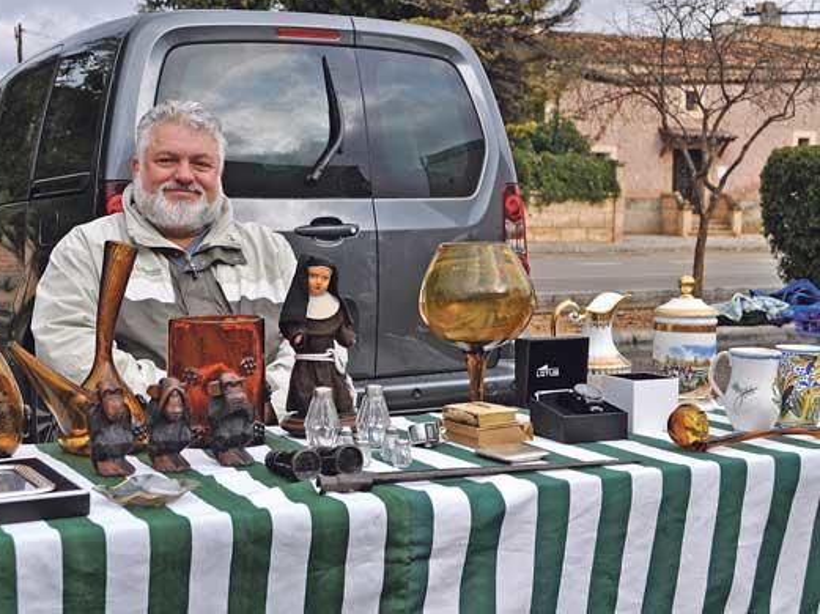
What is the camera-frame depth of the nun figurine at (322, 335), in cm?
228.7
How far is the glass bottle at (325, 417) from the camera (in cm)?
213.7
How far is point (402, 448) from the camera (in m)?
2.066
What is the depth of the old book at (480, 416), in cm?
222.1
